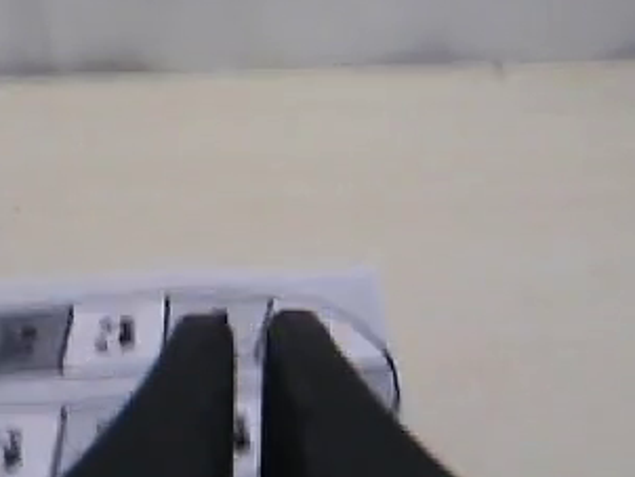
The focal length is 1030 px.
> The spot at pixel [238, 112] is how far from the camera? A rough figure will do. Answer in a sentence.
It's roughly 66 centimeters from the lens.
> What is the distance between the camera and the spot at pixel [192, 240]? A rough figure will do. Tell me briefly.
Depth: 53 centimeters.
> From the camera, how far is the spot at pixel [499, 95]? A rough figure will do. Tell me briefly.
Around 68 centimeters.
